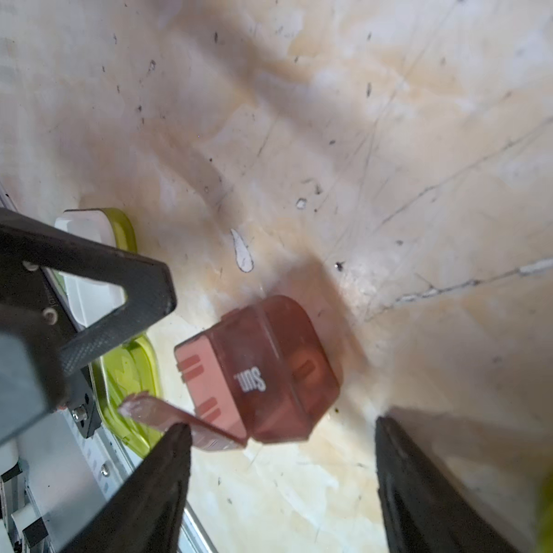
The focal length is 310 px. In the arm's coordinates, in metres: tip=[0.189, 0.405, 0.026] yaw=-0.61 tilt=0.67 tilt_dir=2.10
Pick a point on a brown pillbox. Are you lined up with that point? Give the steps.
Brown pillbox: pixel (265, 374)
Where the gripper would land if lowered straight down: (281, 448)
Offset right in the picture: about -0.005 m
Offset up in the picture: about 0.022 m
Picture right, in the arm's axes = (cos(yaw), sin(yaw)) = (cos(-0.61), sin(-0.61)) = (0.820, -0.573)
Picture up, in the arm's axes = (-sin(yaw), cos(yaw)) = (0.573, 0.820)
Move = offset right * picture right + offset up * picture up = -0.005 * (0.820, -0.573) + 0.022 * (0.573, 0.820) = (0.009, 0.021) m
New position = tip + move = (0.189, 0.405) + (0.009, 0.021) = (0.198, 0.426) m
Distance to move = sqrt(0.009^2 + 0.021^2) = 0.023 m
Lined up (within 0.02 m)? 0.023 >= 0.02, so no
